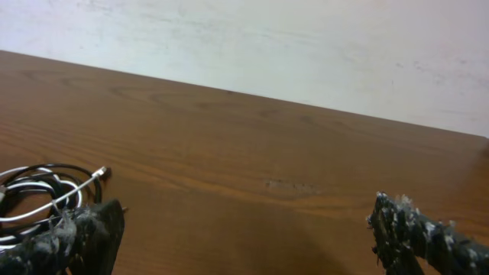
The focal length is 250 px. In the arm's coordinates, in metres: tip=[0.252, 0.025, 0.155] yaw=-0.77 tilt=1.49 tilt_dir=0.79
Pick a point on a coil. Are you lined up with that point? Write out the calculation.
Coil: at (38, 194)
Where the gripper would land if it went straight down: below the picture
Gap right in the picture ≈ -0.222 m
Gap up in the picture ≈ 0.147 m
Picture right, in the arm's axes = (cos(yaw), sin(yaw)) = (cos(-0.77), sin(-0.77)) = (0.718, -0.696)
Picture up, in the arm's axes = (-sin(yaw), cos(yaw)) = (0.696, 0.718)
Move = gap right × picture right + gap up × picture up = -0.222 × (0.718, -0.696) + 0.147 × (0.696, 0.718) = (-0.057, 0.260) m
Target = tip + move = (0.252, 0.025) + (-0.057, 0.260) = (0.195, 0.285) m
Distance to move = √((-0.057)² + 0.260²) = 0.266 m
Lined up (within 0.02 m)? 0.266 ≥ 0.02, so no
